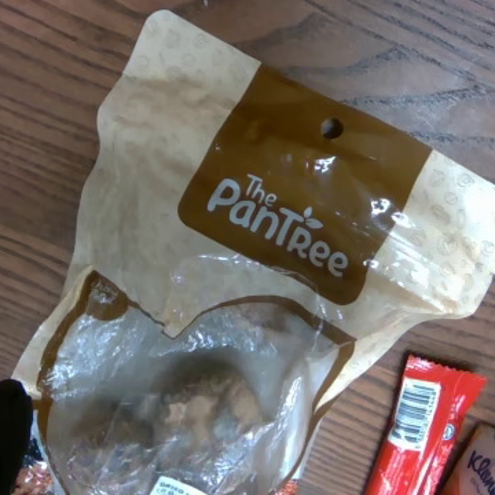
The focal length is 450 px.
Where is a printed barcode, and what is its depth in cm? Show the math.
Pixel: (420, 393)
Edges: (397, 409), (432, 419)
Span in pixels = sqrt((432 - 397)^2 + (419 - 409)^2) = 36 px
True span ≈ 1.5 cm
Distance = focal length * true span / span in pixels = 450 * 1.5 / 36 = 18.8 cm
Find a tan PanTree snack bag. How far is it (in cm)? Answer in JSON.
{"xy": [289, 234], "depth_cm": 15.4}
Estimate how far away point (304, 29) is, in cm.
15.9
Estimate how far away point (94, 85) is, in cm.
16.8
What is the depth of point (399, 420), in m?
0.19
